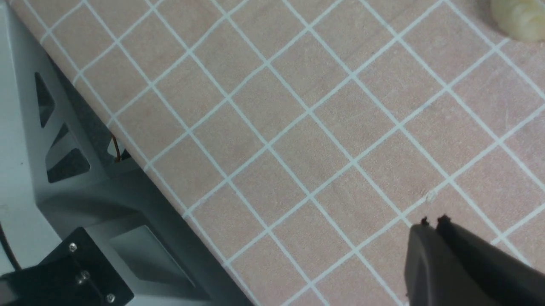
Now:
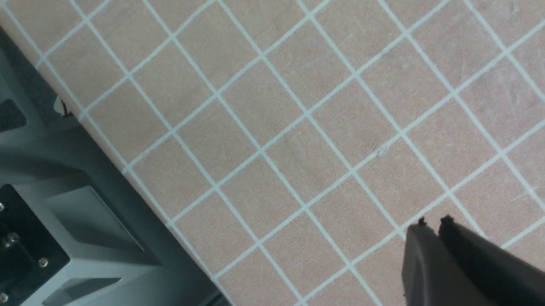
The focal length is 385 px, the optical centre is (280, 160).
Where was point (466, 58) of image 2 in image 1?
[508, 106]
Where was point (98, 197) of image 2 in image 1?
[152, 235]
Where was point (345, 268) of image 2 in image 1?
out of view
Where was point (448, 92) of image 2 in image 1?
[493, 140]
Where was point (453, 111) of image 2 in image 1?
[499, 158]
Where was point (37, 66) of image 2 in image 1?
[108, 124]
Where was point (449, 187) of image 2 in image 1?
[502, 231]
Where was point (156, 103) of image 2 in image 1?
[213, 155]
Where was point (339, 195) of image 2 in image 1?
[387, 240]
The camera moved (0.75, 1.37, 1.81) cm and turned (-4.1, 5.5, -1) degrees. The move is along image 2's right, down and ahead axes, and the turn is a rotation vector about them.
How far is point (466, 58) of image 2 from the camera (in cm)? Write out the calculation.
Match in image 1: (508, 106)
Lens distortion: small
Without the rotation = (508, 106) rotated by (4.1, -5.5, 1) degrees = (464, 85)
Disparity in y = 85 - 58 = 27 px
Pixels from centre = 85 - 160 = -75 px
Depth = (focal length × move down - pixels from centre × move ahead) / disparity = (385 × 1.37 - (-75) × 1.81) / 27 = (527.45 - (-135.75)) / 27 = 663.2 / 27 = 24.6 cm
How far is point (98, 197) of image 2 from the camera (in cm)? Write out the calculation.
Match in image 1: (152, 235)
Lens distortion: small
Without the rotation = (152, 235) rotated by (4.1, -5.5, 1) degrees = (110, 206)
Disparity in x = 110 - 98 = 12 px
Pixels from centre = 110 - 280 = -170 px
Depth = (focal length × move right - pixels from centre × move ahead) / disparity = (385 × 0.75 - (-170) × 1.81) / 12 = (288.75 - (-307.7)) / 12 = 596.45 / 12 = 49.7 cm
